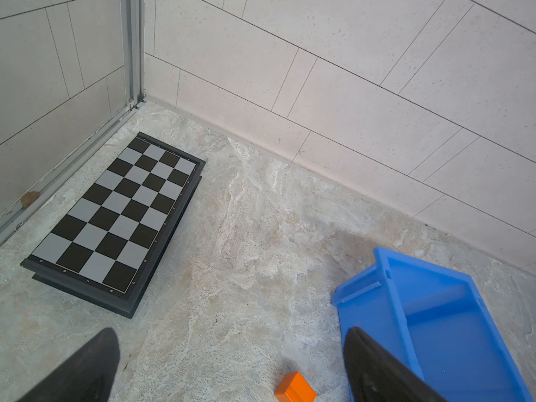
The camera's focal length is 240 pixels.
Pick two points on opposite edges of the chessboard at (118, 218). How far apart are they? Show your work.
Real size ≈ 12.2 cm
Endpoints: (79, 199), (167, 243)
Size in pixels = √((167 - 79)² + (243 - 199)²) = 98 px
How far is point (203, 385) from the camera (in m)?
0.257
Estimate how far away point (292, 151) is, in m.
0.536
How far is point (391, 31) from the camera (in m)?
0.360
